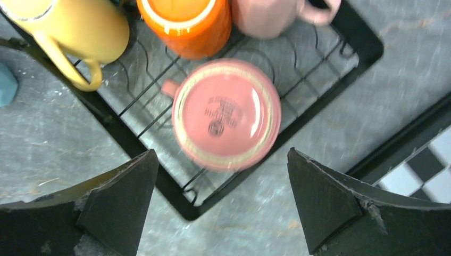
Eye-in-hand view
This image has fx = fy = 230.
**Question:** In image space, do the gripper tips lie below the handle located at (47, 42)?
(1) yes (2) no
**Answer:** 1

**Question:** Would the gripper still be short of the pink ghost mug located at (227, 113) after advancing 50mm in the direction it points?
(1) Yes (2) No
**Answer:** 2

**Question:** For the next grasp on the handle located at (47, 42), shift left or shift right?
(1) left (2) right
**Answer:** 1

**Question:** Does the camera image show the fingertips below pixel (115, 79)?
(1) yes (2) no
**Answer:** 1

